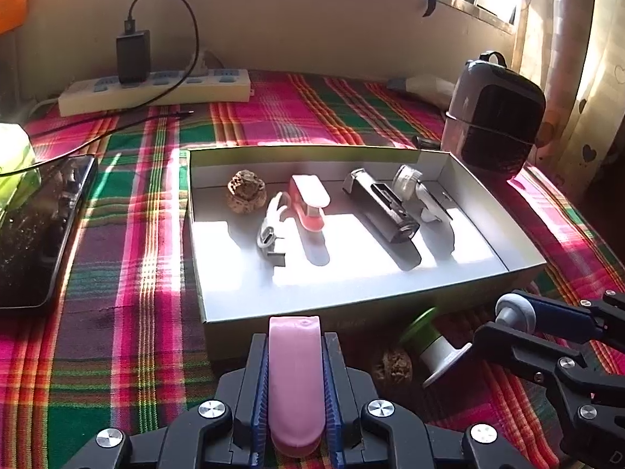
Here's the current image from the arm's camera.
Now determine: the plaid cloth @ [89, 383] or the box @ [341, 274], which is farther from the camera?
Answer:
box
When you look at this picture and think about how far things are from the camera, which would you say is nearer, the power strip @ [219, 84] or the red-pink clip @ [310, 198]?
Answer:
red-pink clip
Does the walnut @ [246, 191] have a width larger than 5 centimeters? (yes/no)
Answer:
No.
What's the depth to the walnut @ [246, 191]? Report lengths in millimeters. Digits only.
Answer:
218
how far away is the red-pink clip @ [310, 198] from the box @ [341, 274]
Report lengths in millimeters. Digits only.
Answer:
54
